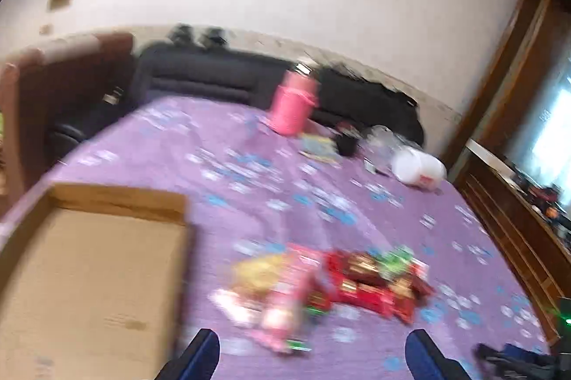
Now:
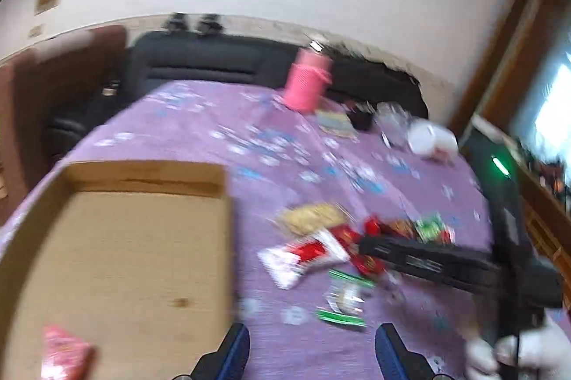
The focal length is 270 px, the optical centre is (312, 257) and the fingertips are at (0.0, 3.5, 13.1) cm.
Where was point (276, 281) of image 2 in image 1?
[222, 312]
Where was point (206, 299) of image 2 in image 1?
[157, 324]
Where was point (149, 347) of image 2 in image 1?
[104, 363]
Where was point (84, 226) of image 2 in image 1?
[60, 244]
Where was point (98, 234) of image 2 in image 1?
[71, 253]
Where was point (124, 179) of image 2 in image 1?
[99, 201]
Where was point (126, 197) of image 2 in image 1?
[99, 218]
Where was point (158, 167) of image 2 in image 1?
[128, 193]
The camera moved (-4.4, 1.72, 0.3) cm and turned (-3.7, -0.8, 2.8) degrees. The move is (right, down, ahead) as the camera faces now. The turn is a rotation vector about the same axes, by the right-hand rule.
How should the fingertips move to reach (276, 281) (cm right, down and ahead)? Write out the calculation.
Same point in image 1: (222, 312)
Lens distortion: too large to triangulate
Estimated depth ~ 23.3 cm
Right of the camera = (x - centre x) * depth / focal length = (276 - 312) * 23.3 / 270 = -3.1 cm
Down from the camera = (y - centre y) * depth / focal length = (281 - 257) * 23.3 / 270 = 2.1 cm
From the fingertips = (right, down, depth) - fingertips = (-3.1, 2.1, 23.3) - (0.0, 3.5, 13.1) = (-3.1, -1.4, 10.2) cm
Between the fingers? no
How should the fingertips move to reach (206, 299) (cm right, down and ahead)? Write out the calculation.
Same point in image 1: (157, 324)
Lens distortion: too large to triangulate
Estimated depth ~ 19.8 cm
Right of the camera ~ -8.3 cm
Down from the camera ~ 3.3 cm
From the fingertips = (right, down, depth) - fingertips = (-8.3, 3.3, 19.8) - (0.0, 3.5, 13.1) = (-8.3, -0.2, 6.7) cm
Between the fingers? no
